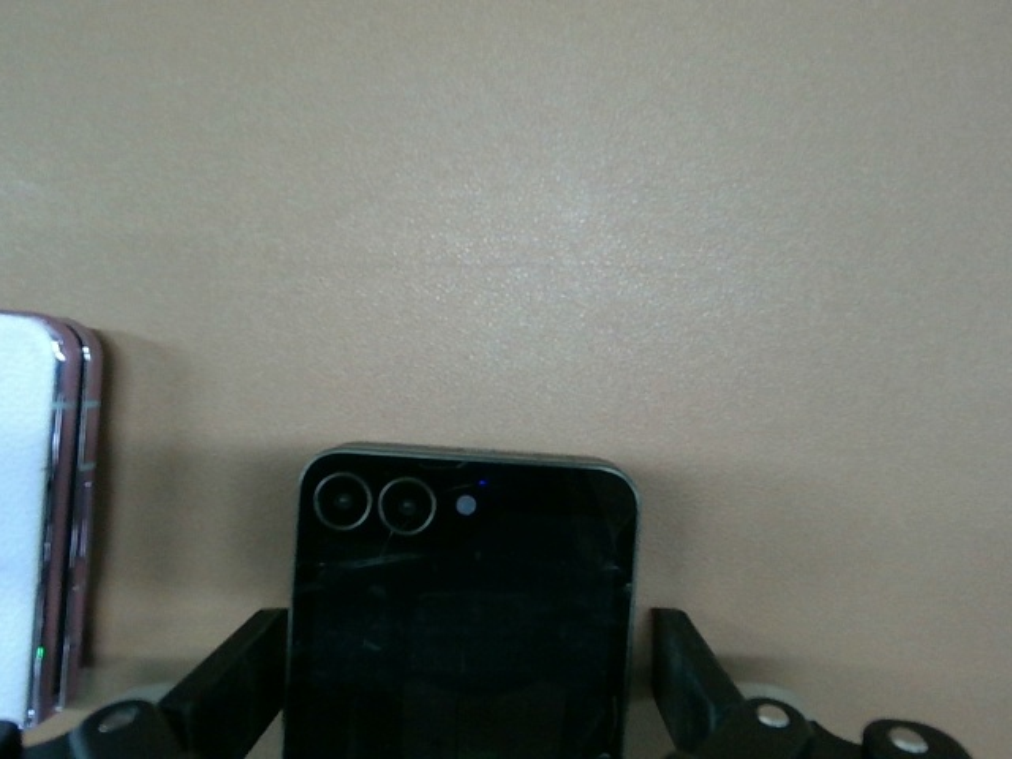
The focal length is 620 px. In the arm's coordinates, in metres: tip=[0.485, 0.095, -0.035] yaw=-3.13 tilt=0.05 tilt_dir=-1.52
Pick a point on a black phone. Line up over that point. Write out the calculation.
Black phone: at (462, 617)
Spot straight below the gripper: (472, 618)
Offset right in the image: about 0.001 m
Offset up in the image: about 0.018 m
Image right, in the arm's axes = (cos(yaw), sin(yaw)) = (cos(-3.13), sin(-3.13)) = (-1.000, -0.012)
Image up, in the arm's axes = (-sin(yaw), cos(yaw)) = (0.012, -1.000)
Move = offset right * image right + offset up * image up = 0.001 * (-1.000, -0.012) + 0.018 * (0.012, -1.000) = (-0.001, -0.018) m
New position = tip + move = (0.485, 0.095) + (-0.001, -0.018) = (0.484, 0.077) m
Distance to move = sqrt((-0.001)^2 + (-0.018)^2) = 0.018 m
Lined up before the move (within 0.02 m)? 0.018 < 0.02, so yes
